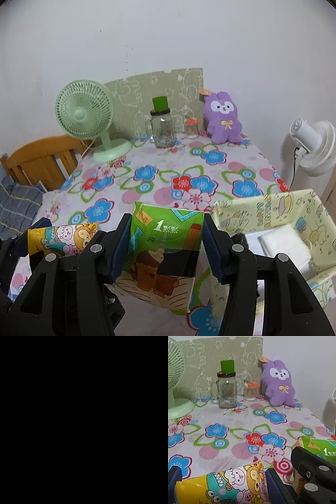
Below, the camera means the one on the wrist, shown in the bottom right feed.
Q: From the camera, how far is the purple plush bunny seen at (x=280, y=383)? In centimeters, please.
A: 61.1
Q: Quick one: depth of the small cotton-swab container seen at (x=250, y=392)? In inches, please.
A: 25.5
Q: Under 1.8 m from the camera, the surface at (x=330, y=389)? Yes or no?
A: yes
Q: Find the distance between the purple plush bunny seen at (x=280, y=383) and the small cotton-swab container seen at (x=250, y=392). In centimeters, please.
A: 13.6
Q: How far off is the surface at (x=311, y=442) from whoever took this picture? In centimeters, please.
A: 12.4
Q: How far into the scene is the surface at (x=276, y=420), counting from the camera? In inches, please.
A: 20.6
